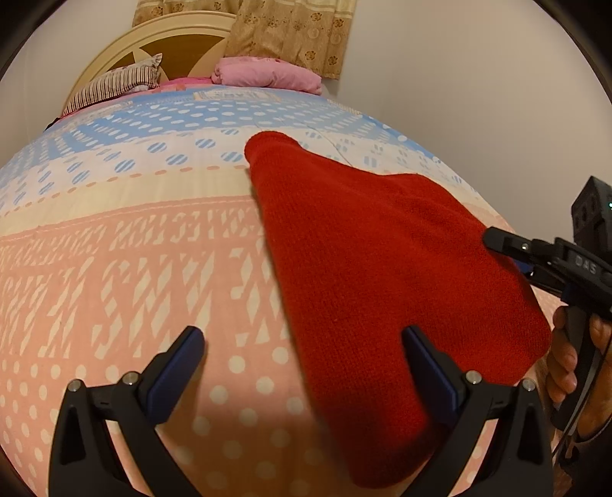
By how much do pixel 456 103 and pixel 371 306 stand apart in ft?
5.108

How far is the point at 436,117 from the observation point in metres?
1.111

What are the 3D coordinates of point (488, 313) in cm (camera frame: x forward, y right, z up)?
(10.9, 11.9, -3.3)

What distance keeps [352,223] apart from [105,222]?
21.0 centimetres

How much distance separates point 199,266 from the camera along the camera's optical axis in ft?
0.490

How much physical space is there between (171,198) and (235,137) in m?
0.182

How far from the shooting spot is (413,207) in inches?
6.95

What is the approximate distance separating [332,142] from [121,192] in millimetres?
342

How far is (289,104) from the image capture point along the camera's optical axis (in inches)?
23.69

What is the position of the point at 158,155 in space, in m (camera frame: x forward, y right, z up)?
(0.247, -0.188, 0.142)

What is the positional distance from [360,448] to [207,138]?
0.389 m

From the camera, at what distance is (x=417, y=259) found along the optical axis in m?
0.133

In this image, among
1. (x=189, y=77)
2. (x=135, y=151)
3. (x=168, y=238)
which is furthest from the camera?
(x=189, y=77)

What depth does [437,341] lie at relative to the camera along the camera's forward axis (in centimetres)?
10.2

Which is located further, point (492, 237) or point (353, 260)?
point (492, 237)

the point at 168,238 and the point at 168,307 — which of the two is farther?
the point at 168,238

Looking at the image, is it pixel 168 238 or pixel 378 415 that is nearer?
pixel 378 415

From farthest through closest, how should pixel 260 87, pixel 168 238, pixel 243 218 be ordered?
pixel 260 87 → pixel 243 218 → pixel 168 238

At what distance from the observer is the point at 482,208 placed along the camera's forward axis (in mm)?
375

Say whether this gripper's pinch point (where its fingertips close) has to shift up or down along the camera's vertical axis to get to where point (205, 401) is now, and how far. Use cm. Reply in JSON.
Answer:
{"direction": "down", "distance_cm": 3.4}

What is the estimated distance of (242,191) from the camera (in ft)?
0.723

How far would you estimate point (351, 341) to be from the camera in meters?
0.093

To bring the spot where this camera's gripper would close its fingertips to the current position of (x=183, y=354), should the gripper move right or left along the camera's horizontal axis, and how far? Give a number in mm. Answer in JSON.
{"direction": "left", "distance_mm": 48}

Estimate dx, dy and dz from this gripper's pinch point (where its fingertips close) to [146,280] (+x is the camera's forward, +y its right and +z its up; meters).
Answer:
(0.002, -0.102, 0.022)

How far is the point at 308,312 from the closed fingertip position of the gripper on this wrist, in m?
0.026

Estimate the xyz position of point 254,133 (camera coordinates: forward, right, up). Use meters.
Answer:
(0.342, -0.074, 0.213)

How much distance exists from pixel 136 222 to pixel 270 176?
12.3cm
